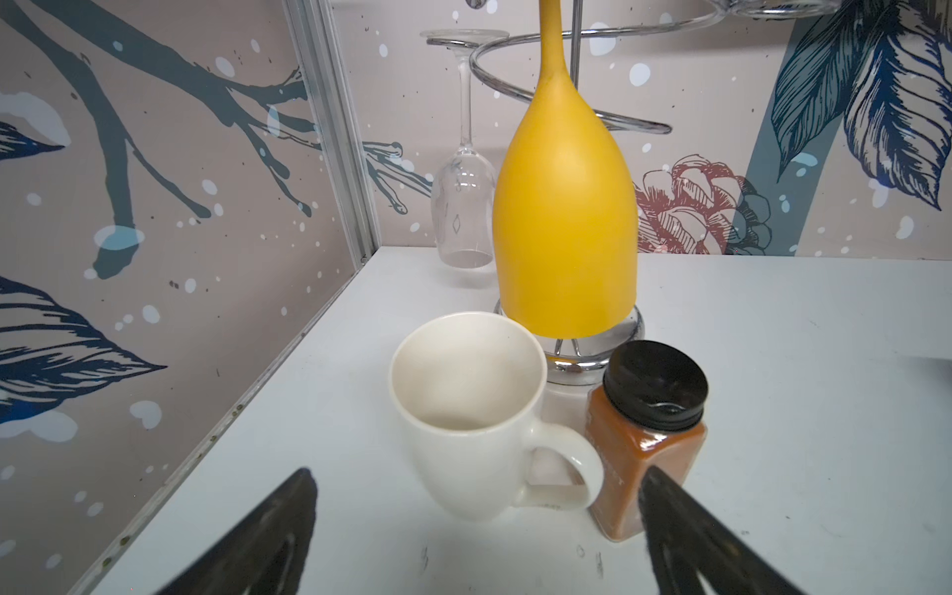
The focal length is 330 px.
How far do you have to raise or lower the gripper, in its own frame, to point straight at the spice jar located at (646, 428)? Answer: 1.2 in down
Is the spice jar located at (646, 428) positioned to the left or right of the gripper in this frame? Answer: right
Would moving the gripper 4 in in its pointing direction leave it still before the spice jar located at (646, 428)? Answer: No
